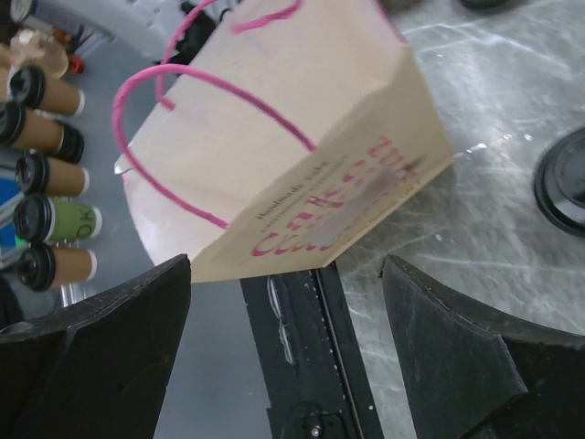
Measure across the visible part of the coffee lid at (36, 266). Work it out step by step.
Physical size ≈ 7.7 cm
Edge pixels: (36, 246), (36, 290)
Apparent size = 290 - 246 = 44 px
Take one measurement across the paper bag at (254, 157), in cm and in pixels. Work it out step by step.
Physical size ≈ 21.4 cm
Edge pixels: (145, 247), (401, 38)
Apparent size = √((401 - 145)² + (247 - 38)²) = 330 px
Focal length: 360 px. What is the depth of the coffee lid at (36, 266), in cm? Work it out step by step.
Distance from the camera = focal length · physical size / apparent size = 360 · 7.7 / 44 = 63.0 cm
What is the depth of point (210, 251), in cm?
24.0
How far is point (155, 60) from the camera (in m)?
0.456
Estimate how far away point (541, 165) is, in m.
0.285
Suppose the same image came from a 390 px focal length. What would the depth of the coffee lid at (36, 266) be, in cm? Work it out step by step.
Distance from the camera = focal length · physical size / apparent size = 390 · 7.7 / 44 = 68.2 cm
